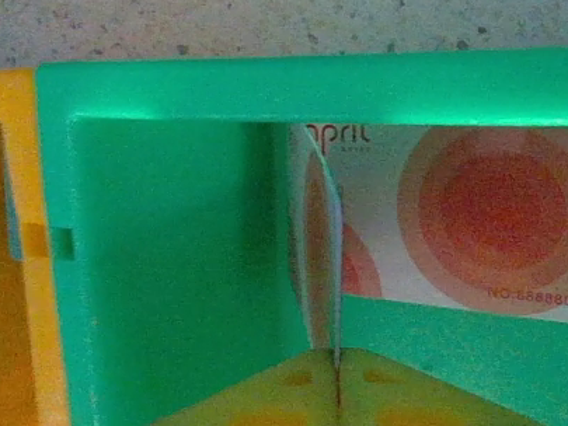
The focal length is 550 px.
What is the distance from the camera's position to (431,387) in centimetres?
7.5

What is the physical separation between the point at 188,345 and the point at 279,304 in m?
0.046

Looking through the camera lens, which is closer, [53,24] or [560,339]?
[560,339]

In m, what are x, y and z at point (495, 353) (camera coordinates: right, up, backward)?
(0.060, -0.040, -0.152)

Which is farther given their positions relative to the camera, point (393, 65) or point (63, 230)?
point (63, 230)

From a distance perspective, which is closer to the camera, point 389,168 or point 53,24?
point 389,168

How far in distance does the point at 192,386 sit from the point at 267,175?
6.2 cm

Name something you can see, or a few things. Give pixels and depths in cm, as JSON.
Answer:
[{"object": "green bin", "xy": [147, 238], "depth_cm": 12.3}]

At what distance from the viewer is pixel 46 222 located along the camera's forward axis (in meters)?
0.114

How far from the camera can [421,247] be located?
14.5cm

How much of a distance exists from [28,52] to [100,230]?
138 millimetres

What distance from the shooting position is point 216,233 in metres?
0.146

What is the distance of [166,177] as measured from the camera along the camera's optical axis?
12.7 cm

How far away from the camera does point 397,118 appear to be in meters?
0.076

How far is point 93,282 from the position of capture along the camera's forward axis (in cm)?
11.2

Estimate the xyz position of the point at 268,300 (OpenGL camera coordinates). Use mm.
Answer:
(-4, -27, -174)

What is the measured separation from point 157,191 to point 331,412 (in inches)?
2.80

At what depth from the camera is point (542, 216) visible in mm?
129
